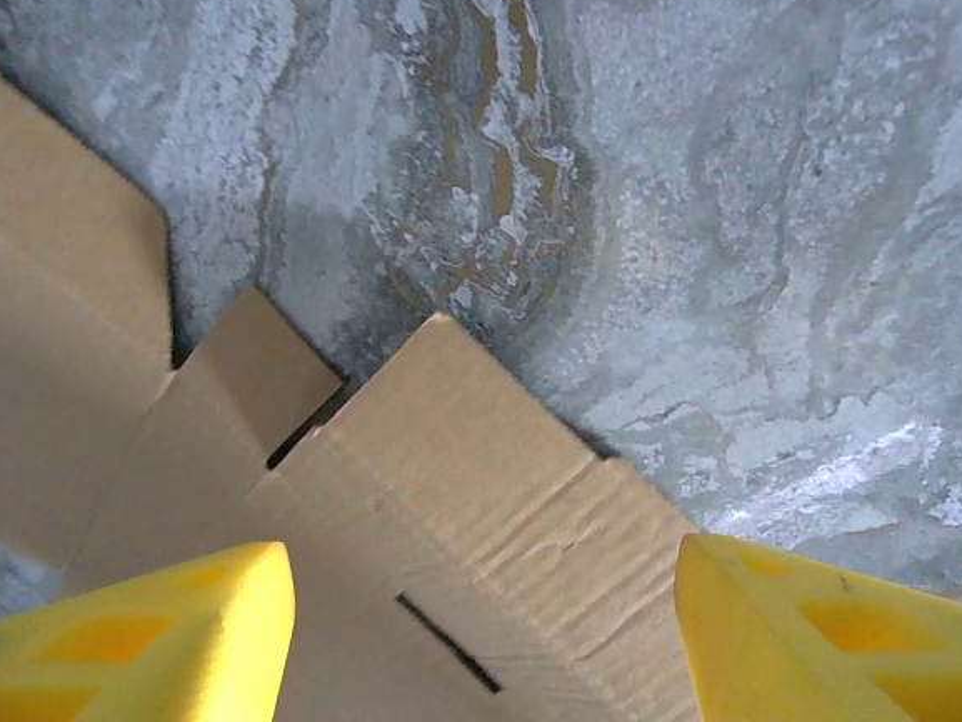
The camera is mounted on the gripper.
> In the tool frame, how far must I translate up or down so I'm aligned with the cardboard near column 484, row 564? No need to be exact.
down: 5 cm
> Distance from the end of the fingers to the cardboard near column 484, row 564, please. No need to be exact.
7 cm
